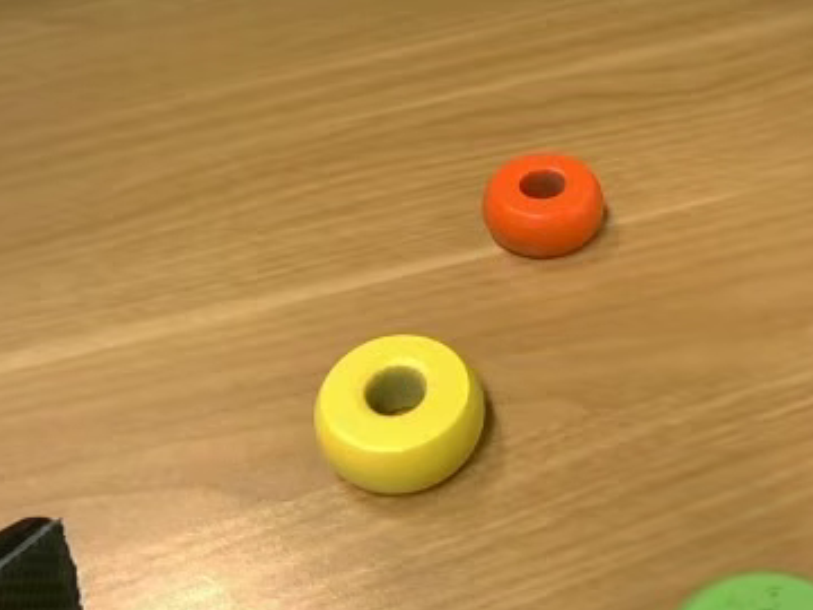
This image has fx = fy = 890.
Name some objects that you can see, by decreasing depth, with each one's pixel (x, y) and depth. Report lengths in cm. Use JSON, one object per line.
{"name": "orange wooden ring", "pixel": [536, 204], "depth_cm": 30.9}
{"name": "yellow wooden ring", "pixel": [398, 414], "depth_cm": 26.0}

